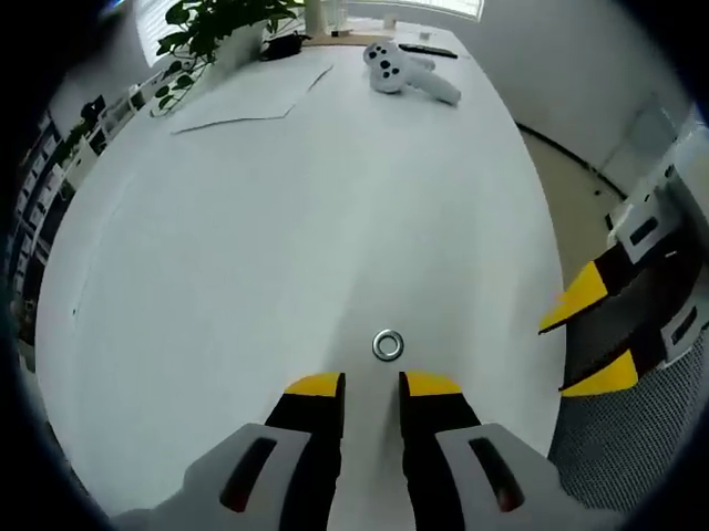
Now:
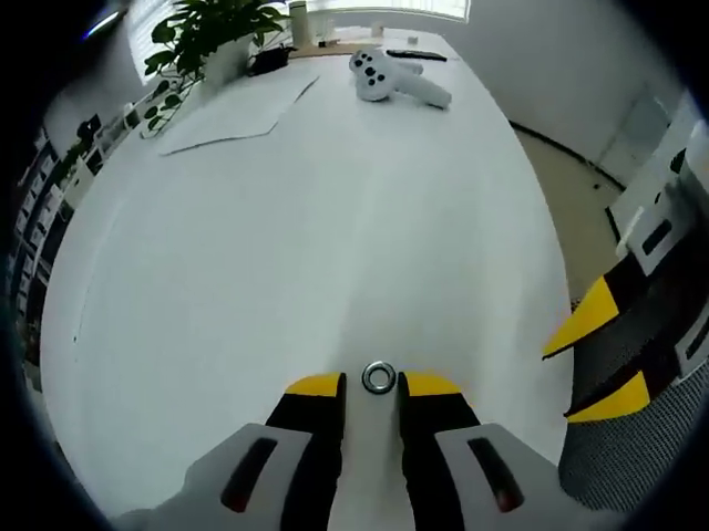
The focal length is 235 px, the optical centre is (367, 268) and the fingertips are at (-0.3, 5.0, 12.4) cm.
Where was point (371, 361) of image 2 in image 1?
[380, 331]
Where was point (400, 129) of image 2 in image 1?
[411, 122]
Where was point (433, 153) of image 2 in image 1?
[442, 146]
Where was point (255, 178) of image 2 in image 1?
[269, 158]
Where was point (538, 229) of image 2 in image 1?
[537, 228]
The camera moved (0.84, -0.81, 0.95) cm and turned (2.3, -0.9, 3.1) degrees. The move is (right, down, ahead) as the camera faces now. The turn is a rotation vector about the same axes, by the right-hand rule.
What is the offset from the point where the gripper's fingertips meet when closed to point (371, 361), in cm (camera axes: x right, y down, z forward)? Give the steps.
Same point in image 1: (380, 331)
Lens distortion: too large to triangulate
Depth ≈ 13.2 cm
Right of the camera ≈ 0.3 cm
Down from the camera ≈ 5.5 cm
Offset = (right, down, depth) - fingertips = (0.3, 5.5, 13.2) - (-0.3, 5.0, 12.4) = (0.6, 0.5, 0.8) cm
Between the fingers? maybe
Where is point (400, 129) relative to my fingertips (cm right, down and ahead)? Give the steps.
Same point in image 1: (411, 122)
Lens distortion: too large to triangulate
Depth ≈ 23.0 cm
Right of the camera ≈ 3.8 cm
Down from the camera ≈ -15.7 cm
Offset = (right, down, depth) - fingertips = (3.8, -15.7, 23.0) - (-0.3, 5.0, 12.4) = (4.1, -20.7, 10.6) cm
Between the fingers? no
